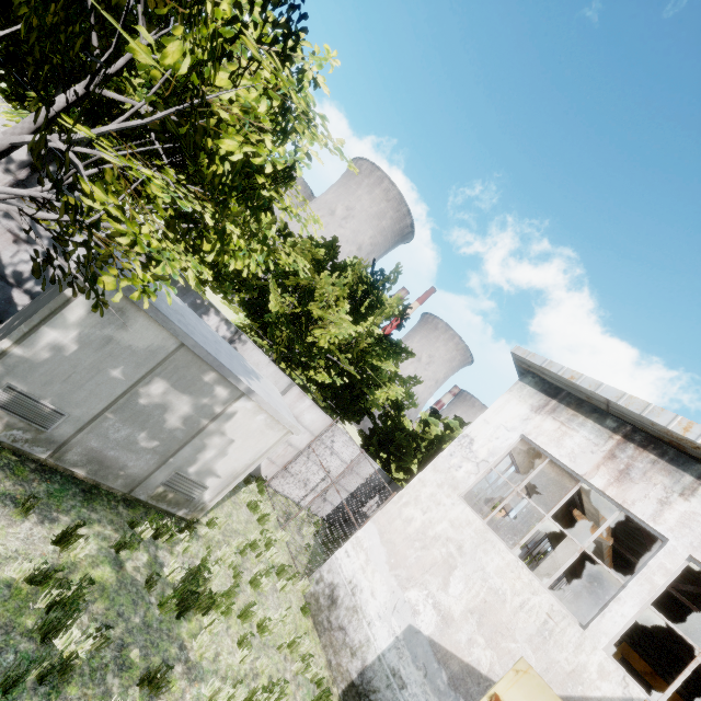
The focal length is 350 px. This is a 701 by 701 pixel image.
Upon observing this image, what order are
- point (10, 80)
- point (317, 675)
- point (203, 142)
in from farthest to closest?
point (317, 675)
point (10, 80)
point (203, 142)

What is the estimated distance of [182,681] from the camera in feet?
18.3

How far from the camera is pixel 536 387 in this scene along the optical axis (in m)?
11.0

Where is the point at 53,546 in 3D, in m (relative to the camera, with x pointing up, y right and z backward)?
(-3.04, -4.63, -5.45)

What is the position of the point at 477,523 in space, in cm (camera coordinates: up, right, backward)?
(-463, 340, -941)

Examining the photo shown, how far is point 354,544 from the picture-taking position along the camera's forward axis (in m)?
10.7

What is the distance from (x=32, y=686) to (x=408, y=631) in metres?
7.49

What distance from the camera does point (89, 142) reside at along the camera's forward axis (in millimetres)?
10273

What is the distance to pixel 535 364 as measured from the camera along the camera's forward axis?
1089 cm

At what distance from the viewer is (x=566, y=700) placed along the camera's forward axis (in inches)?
265

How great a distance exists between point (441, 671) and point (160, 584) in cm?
642

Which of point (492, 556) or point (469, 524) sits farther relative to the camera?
point (469, 524)

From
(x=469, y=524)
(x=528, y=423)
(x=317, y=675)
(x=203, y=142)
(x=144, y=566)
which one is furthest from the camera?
(x=528, y=423)

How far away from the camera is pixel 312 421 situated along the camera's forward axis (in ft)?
46.1

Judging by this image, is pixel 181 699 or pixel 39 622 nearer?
pixel 39 622

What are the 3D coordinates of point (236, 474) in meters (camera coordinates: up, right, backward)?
(-3.03, -2.79, -8.55)

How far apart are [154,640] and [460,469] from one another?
8169 mm

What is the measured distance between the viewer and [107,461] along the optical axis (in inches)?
272

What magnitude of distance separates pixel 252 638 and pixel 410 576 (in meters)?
4.14

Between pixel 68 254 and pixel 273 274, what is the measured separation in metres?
8.97

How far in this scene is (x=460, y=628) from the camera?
8.19 metres

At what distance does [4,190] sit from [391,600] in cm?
1127
